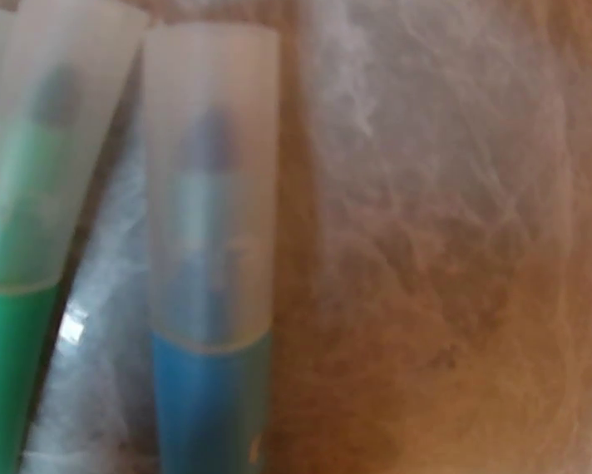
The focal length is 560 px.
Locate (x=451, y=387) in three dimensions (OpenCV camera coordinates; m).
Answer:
(0.025, 0.023, 0.082)

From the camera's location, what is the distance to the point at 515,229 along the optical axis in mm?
76

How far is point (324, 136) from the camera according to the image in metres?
0.070

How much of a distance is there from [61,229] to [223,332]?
0.023m

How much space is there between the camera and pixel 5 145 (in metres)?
0.057

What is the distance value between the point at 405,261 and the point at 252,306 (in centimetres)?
2.4

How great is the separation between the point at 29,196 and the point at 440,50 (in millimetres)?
54

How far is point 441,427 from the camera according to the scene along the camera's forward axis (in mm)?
84

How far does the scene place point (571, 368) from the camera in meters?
0.084

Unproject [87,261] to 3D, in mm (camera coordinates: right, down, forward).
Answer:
(-28, 3, 71)

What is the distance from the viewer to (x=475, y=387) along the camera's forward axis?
0.083 m

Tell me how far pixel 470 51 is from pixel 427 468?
6.5cm

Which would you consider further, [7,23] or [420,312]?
[420,312]

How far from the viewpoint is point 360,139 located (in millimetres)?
70

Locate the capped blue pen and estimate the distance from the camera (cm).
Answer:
(208, 425), 6.6 cm

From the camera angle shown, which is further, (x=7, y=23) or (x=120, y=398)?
(x=120, y=398)

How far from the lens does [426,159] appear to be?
0.236 feet
